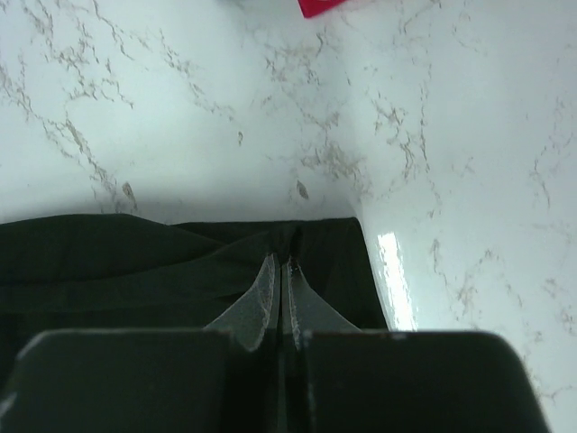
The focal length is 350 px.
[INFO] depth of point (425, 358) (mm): 32
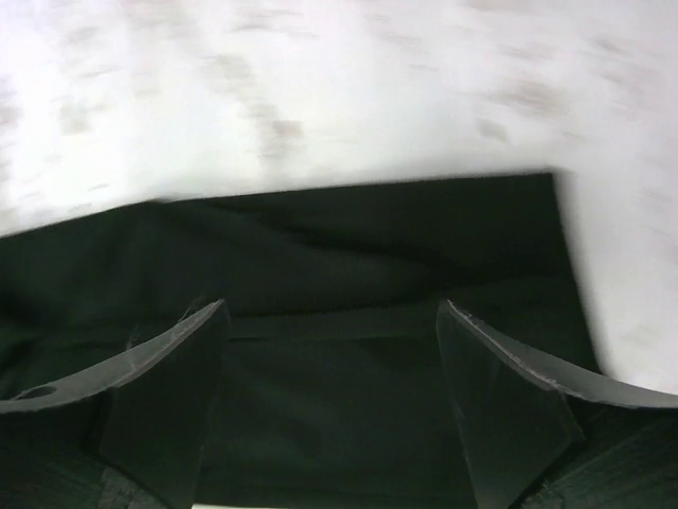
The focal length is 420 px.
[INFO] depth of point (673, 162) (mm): 214
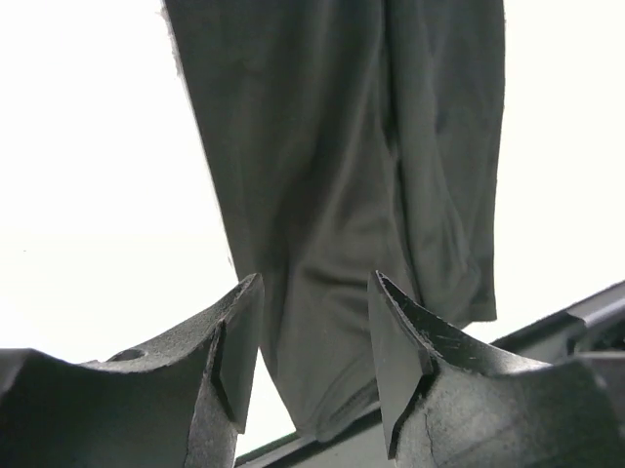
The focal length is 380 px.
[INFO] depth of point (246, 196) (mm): 211
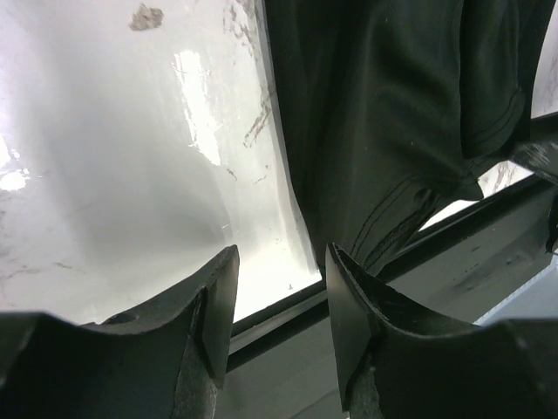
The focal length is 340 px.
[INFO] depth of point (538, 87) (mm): 250
